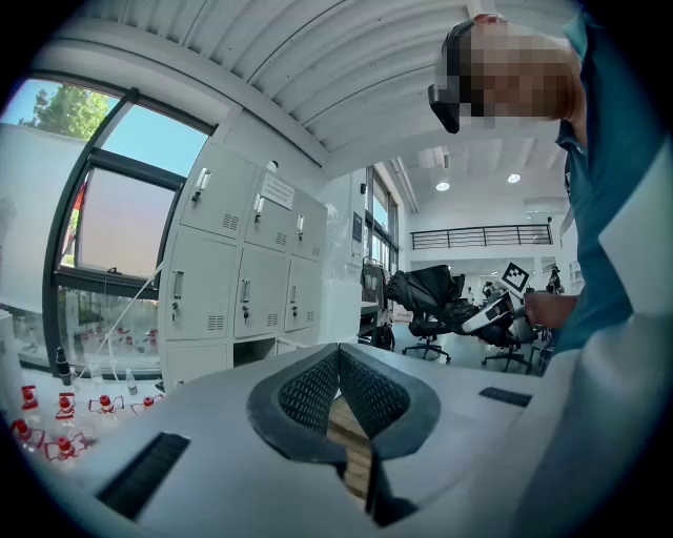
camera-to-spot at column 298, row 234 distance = 101.0 centimetres.
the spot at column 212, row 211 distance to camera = 59.0 centimetres.
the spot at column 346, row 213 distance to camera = 241.4 centimetres.
